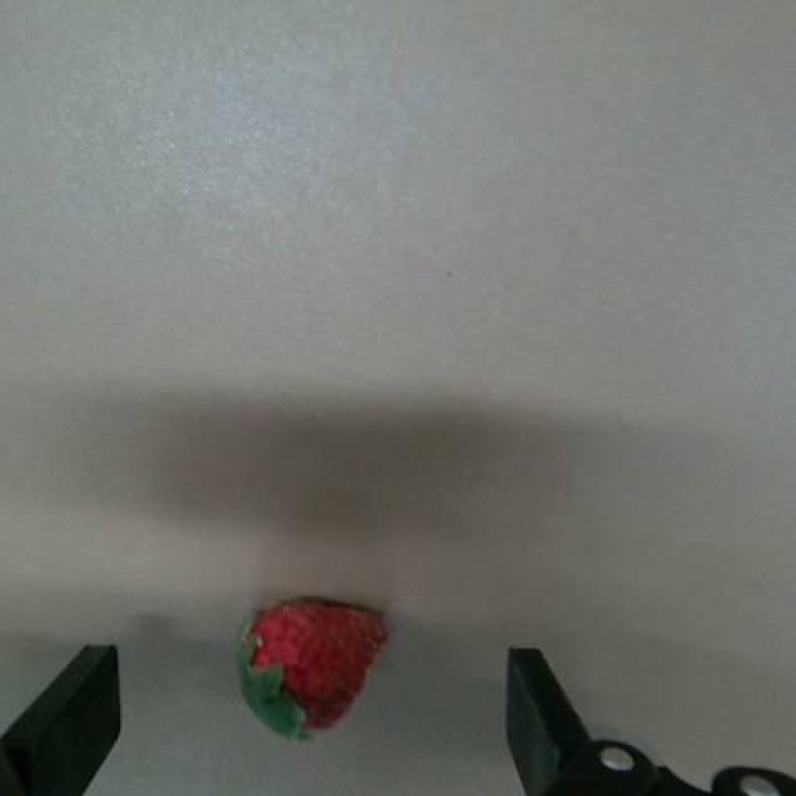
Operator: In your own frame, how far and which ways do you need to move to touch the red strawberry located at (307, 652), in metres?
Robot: It needs 0.001 meters left, 0.009 meters up and 0.013 meters back.
